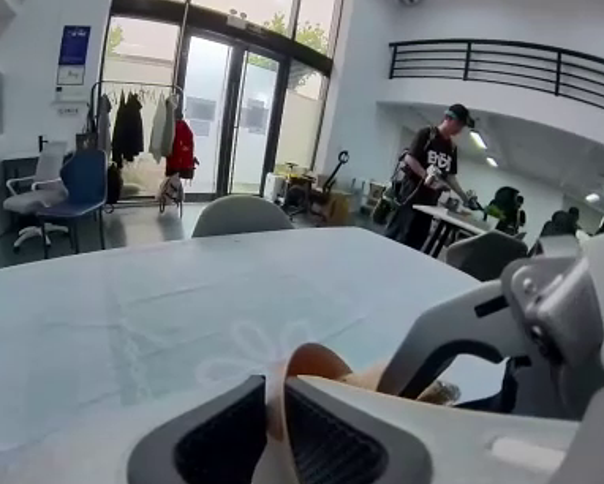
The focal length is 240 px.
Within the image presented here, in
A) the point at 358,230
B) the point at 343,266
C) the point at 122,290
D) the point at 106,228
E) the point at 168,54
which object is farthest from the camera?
the point at 168,54

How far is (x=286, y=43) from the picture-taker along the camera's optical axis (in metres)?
3.259

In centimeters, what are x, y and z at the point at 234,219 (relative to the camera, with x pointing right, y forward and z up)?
(-15.7, 54.5, 5.6)

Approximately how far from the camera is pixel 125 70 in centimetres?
211.4

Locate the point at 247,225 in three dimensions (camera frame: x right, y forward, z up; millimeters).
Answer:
(-133, 571, 42)

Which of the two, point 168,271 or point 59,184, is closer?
point 168,271

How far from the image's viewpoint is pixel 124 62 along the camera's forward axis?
2.063 m

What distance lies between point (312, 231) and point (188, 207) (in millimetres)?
3070

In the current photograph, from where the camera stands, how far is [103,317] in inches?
8.13

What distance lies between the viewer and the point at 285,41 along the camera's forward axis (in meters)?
3.232

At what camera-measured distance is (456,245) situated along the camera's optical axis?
1130 mm

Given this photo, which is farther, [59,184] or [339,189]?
[339,189]

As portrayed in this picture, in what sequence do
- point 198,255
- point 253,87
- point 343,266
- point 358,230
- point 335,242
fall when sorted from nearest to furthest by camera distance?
point 198,255 < point 343,266 < point 335,242 < point 358,230 < point 253,87

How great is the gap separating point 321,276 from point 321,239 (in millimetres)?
200

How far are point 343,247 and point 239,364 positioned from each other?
42.3cm

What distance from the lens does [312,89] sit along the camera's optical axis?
12.877 ft

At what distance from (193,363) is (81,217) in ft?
5.691

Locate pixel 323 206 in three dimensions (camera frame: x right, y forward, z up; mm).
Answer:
(335, 3709, 555)

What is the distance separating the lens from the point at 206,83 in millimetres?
2858

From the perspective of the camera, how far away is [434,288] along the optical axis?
0.466 m

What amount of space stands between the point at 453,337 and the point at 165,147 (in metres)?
2.950

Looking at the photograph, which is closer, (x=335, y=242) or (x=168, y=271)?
(x=168, y=271)

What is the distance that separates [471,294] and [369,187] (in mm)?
4788
